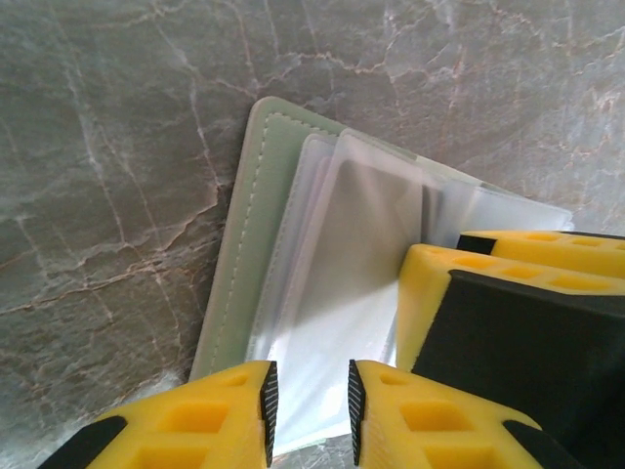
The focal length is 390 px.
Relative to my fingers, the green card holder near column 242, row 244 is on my left.
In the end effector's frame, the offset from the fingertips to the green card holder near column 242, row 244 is 0.7 inches left, 1.1 inches up and 0.6 inches forward.
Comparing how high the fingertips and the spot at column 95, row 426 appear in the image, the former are higher.
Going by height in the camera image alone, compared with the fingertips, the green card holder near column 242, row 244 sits higher.
